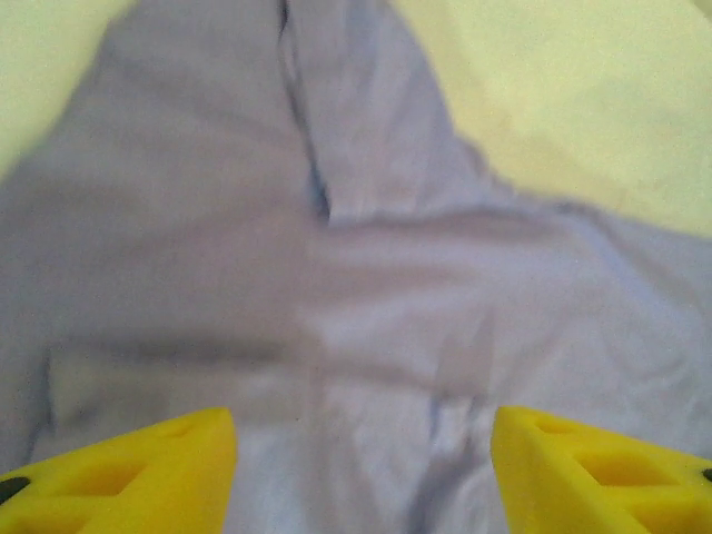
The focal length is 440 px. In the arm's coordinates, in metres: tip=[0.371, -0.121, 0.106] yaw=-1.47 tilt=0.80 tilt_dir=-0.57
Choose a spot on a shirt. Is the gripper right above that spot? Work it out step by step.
Shirt: pixel (367, 278)
Going straight down, the gripper lands at: (240, 388)
Error right in the image ~ 0.058 m
Error up in the image ~ 0.045 m
Image right, in the arm's axes = (cos(yaw), sin(yaw)) = (cos(-1.47), sin(-1.47)) = (0.101, -0.995)
Image up, in the arm's axes = (-sin(yaw), cos(yaw)) = (0.995, 0.101)
Move = error right * image right + error up * image up = 0.058 * (0.101, -0.995) + 0.045 * (0.995, 0.101) = (0.051, -0.053) m
Target = tip + move = (0.371, -0.121) + (0.051, -0.053) = (0.422, -0.174) m
Length of the move = sqrt(0.051**2 + (-0.053)**2) = 0.074 m
Lined up (within 0.02 m)? 0.074 >= 0.02, so no
